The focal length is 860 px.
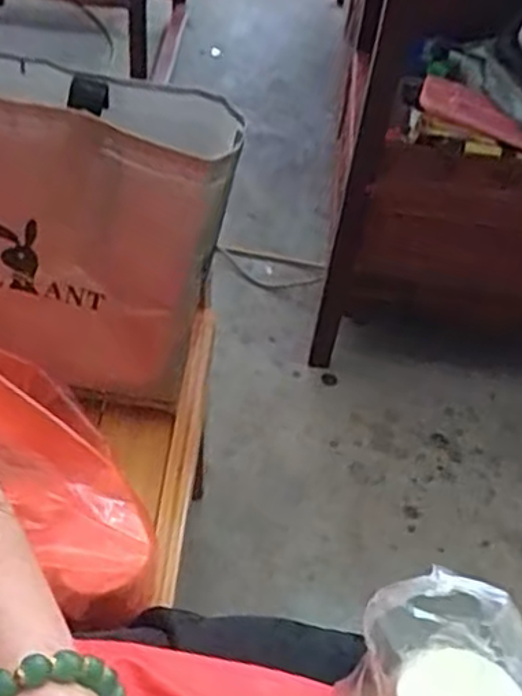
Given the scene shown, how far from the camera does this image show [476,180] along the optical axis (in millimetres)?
1152

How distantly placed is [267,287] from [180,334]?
85.9cm

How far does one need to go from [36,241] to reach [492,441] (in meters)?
0.861

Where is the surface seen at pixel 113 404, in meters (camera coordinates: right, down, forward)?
(-0.142, 0.057, 0.818)

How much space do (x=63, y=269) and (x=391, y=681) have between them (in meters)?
0.461

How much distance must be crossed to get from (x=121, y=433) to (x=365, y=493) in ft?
1.765

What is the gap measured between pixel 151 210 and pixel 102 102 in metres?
0.120

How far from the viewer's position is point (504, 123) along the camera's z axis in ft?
4.172

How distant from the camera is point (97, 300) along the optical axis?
2.495 ft

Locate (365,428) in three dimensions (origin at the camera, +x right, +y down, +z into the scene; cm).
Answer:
(16.1, 12.9, 133.7)

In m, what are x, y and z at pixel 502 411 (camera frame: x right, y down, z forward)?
(0.399, 0.111, 1.437)

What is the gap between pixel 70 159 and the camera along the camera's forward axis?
2.338ft

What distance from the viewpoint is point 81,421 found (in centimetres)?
76.6

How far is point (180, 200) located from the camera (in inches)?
27.41

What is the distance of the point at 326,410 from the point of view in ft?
4.492

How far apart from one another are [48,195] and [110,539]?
0.295 metres

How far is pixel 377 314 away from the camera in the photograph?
1348mm

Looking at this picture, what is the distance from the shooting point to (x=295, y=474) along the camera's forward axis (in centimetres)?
127.3
